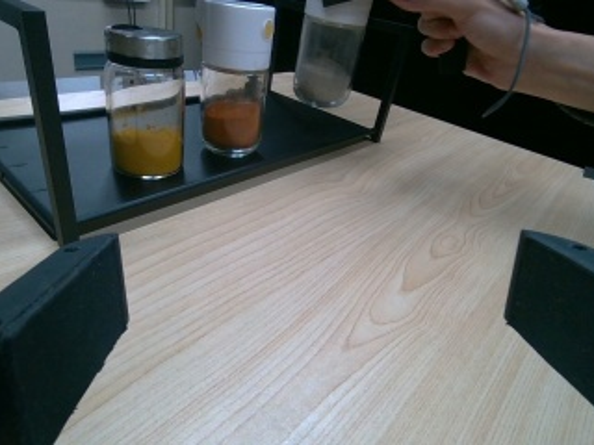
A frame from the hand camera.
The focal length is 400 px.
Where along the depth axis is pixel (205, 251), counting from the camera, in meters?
Around 0.313 m.
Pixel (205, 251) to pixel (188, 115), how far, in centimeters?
Around 28.8 cm.
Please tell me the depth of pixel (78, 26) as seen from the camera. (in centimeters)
Around 138.8 cm.
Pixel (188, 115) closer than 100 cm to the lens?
Yes.
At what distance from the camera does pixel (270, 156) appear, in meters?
Around 0.466 m.
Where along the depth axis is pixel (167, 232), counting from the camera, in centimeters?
Around 32.5 cm.
